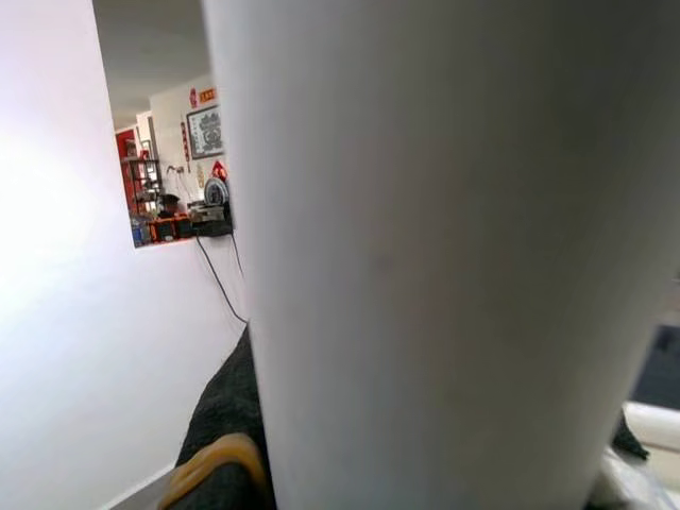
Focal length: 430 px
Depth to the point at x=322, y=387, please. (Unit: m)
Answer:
0.058 meters
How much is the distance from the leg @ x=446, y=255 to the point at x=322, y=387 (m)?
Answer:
0.025 meters
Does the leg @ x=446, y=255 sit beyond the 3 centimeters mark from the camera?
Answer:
yes
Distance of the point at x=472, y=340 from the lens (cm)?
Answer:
5.2 centimeters
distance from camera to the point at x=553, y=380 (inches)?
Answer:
2.1 inches
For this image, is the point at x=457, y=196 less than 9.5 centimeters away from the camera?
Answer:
yes
